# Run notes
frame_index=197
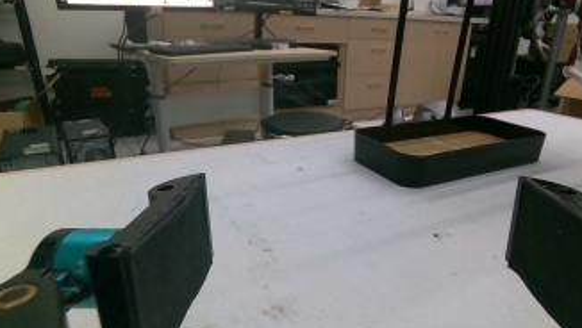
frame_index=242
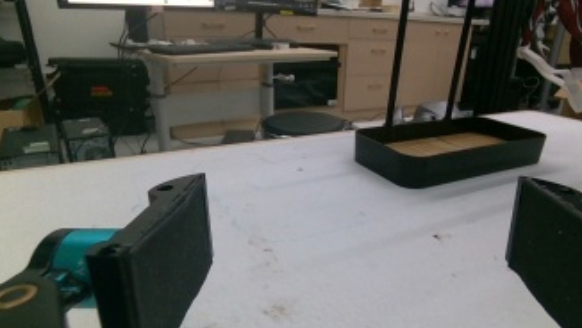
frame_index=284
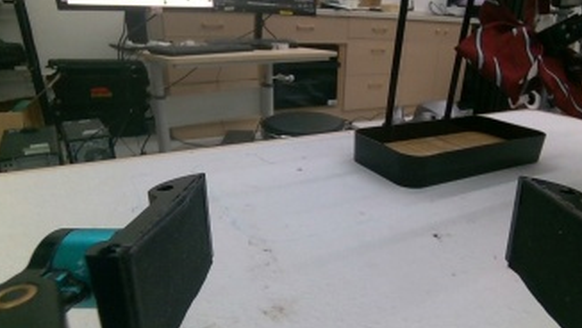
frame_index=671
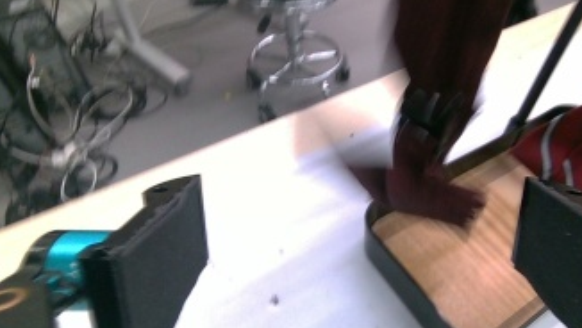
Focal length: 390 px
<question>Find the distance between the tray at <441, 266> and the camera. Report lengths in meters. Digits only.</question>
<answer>0.216</answer>
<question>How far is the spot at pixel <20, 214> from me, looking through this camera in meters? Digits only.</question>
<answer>1.136</answer>
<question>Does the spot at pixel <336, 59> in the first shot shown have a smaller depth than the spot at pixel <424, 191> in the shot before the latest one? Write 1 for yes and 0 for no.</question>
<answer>0</answer>
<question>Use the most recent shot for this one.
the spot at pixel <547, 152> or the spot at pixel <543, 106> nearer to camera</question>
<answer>spot at pixel <547, 152></answer>
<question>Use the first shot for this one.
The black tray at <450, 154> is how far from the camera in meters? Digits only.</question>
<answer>0.334</answer>
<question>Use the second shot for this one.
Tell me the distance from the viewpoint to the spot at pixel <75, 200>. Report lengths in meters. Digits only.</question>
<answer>0.309</answer>
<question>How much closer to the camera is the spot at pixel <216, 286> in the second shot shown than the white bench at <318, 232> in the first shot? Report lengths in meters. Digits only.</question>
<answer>0.053</answer>
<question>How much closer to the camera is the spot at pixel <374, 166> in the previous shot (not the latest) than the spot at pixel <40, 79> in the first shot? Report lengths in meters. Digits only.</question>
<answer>2.079</answer>
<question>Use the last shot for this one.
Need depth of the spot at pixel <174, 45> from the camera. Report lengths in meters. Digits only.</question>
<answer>1.720</answer>
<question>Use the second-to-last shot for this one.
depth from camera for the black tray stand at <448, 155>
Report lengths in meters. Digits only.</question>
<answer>0.333</answer>
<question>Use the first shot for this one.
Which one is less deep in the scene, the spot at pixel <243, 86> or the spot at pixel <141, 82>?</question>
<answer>spot at pixel <243, 86></answer>
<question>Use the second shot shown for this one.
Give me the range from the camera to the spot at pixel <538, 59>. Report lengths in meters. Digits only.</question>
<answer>0.392</answer>
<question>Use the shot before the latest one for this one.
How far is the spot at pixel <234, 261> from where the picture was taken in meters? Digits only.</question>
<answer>0.232</answer>
